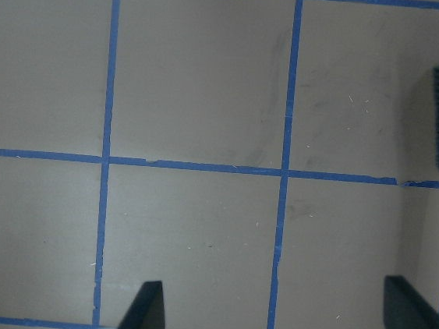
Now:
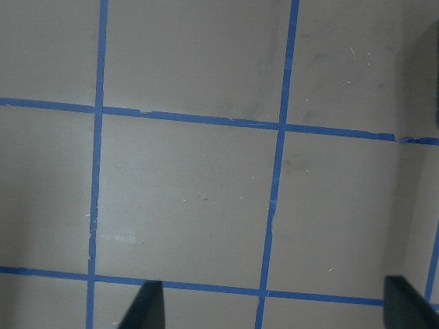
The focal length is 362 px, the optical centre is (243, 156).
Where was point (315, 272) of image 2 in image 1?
[322, 319]
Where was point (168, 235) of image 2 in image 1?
[173, 283]
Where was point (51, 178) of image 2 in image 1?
[57, 227]
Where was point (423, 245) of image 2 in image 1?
[431, 290]
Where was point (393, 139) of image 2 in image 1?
[395, 183]
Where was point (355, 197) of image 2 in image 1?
[360, 242]
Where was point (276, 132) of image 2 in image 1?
[279, 178]
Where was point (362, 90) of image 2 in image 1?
[362, 135]
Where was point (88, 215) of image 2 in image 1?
[93, 264]
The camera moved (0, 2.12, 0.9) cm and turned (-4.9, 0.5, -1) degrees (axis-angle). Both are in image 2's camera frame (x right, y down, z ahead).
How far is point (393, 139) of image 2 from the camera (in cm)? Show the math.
Same point in image 1: (395, 183)
Lens distortion: small
Corrected for the turn = (395, 183) rotated by (4.9, -0.5, 1) degrees = (391, 155)
Disparity in y = 155 - 139 = 16 px
Pixels from centre = 155 - 156 = -1 px
Depth = (focal length * move down - pixels from centre * move ahead) / disparity = (362 * 2.12 - (-1) * 0.9) / 16 = (767.44 - (-0.9)) / 16 = 768.34 / 16 = 48.0 cm
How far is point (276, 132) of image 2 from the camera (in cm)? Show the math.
Same point in image 1: (279, 178)
Lens distortion: small
Corrected for the turn = (279, 178) rotated by (4.9, -0.5, 1) degrees = (276, 148)
Disparity in y = 148 - 132 = 16 px
Pixels from centre = 148 - 156 = -8 px
Depth = (focal length * move down - pixels from centre * move ahead) / disparity = (362 * 2.12 - (-8) * 0.9) / 16 = (767.44 - (-7.2)) / 16 = 774.64 / 16 = 48.4 cm
